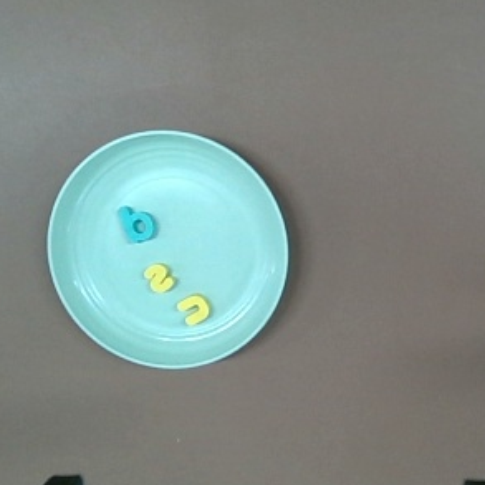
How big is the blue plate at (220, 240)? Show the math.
Physical size ≈ 19.6 cm
Edge pixels: (48, 249), (287, 249)
Size in the image = 287 - 48 = 239 px
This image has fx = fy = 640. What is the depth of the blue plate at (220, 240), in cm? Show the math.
Distance = focal length × physical size / size in the image = 640 × 19.6 / 239 = 52.5 cm
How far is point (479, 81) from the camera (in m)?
0.524
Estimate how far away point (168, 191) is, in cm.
53.5
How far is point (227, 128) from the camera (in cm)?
53.2
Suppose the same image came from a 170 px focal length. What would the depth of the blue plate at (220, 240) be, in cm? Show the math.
Distance = focal length × physical size / size in the image = 170 × 19.6 / 239 = 13.9 cm
